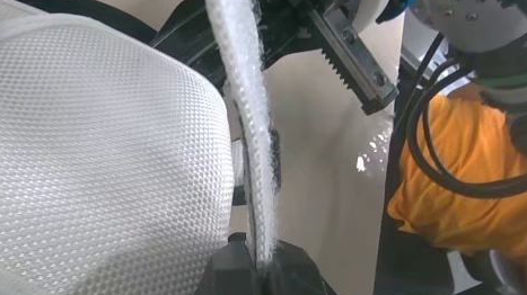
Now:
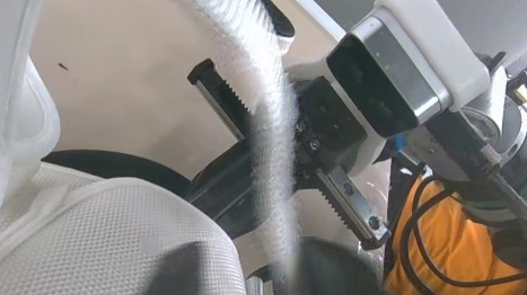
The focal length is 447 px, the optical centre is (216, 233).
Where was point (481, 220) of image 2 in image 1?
[500, 103]
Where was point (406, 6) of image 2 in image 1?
out of view
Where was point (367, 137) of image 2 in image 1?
out of view
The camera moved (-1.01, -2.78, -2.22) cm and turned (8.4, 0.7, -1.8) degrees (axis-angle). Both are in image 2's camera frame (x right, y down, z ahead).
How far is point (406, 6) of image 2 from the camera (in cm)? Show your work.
Same point in image 1: out of view, so can't triangulate
Depth by eye ≈ 14.4 cm
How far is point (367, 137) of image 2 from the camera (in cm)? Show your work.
Same point in image 1: out of view, so can't triangulate
Depth by eye ≈ 19.2 cm
